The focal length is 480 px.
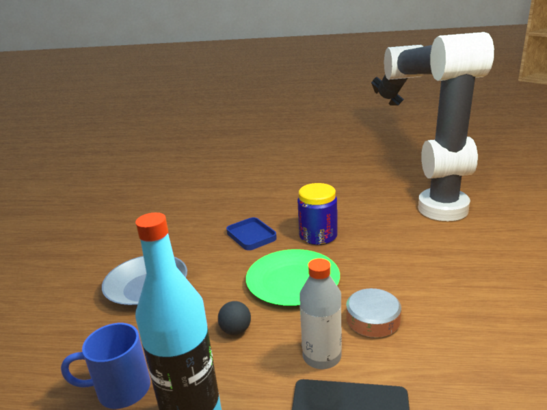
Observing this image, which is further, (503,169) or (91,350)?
(503,169)

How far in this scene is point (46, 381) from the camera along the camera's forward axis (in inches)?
27.76

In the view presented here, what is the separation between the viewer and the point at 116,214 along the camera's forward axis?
1166 mm

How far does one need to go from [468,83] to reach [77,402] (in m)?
0.85

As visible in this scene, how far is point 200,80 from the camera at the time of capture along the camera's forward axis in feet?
7.92

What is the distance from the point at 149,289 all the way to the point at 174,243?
525mm

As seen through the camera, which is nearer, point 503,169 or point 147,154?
point 503,169

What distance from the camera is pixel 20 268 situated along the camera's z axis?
981mm

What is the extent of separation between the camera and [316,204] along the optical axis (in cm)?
93.8

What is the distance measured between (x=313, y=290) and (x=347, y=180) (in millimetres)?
653

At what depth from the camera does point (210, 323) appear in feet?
2.60

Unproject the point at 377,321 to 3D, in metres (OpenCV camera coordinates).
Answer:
(0.156, 0.175, 0.722)

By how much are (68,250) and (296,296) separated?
0.52 metres

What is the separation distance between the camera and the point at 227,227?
1045 mm

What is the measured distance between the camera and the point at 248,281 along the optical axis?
0.86 meters

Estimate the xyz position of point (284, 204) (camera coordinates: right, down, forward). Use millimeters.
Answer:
(27, -1, 1154)

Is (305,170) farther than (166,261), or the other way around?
(305,170)
